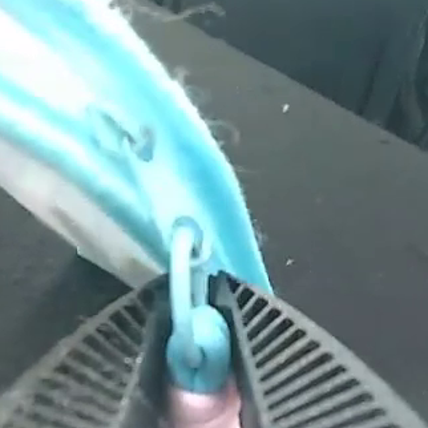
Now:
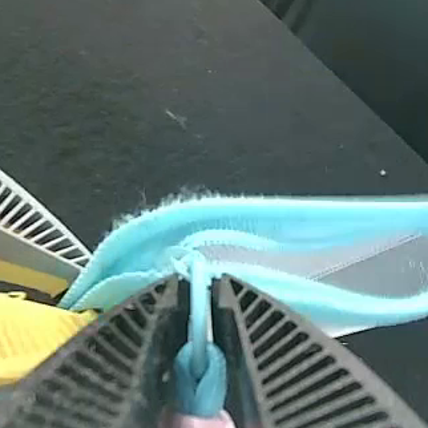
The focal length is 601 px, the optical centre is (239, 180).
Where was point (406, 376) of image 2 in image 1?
[364, 288]
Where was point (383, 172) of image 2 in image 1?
[284, 111]
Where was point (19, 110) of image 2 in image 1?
out of view
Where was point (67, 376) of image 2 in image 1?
on the gripper
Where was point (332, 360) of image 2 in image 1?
on the gripper
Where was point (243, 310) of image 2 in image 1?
on the gripper
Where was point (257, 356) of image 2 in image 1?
on the gripper
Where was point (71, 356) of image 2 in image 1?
on the gripper
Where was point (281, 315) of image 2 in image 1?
on the gripper
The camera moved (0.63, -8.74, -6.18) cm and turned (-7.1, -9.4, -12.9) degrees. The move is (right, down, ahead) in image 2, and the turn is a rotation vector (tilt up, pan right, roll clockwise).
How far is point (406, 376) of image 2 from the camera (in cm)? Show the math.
Same point in image 1: (364, 288)
Lens distortion: small
Corrected for the turn = (364, 288) rotated by (7.1, 9.4, 12.9) degrees = (447, 253)
Parallax in y = 253 - 376 = -123 px
Pixels from centre = 253 - 180 = 73 px
Depth = (focal length · move down - pixels from centre · move ahead) / parallax = (601 · (-8.74) - 73 · (-6.18)) / (-123) = (-5252.74 - (-451.14)) / (-123) = -4801.6 / (-123) = 39.0 cm
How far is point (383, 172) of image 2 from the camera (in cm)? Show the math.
Same point in image 1: (284, 111)
Lens distortion: small
Corrected for the turn = (284, 111) rotated by (7.1, 9.4, 12.9) degrees = (411, 55)
Parallax in y = 55 - 172 = -117 px
Pixels from centre = 55 - 180 = -125 px
Depth = (focal length · move down - pixels from centre · move ahead) / parallax = (601 · (-8.74) - (-125) · (-6.18)) / (-117) = (-5252.74 - 772.5) / (-117) = -6025.24 / (-117) = 51.5 cm
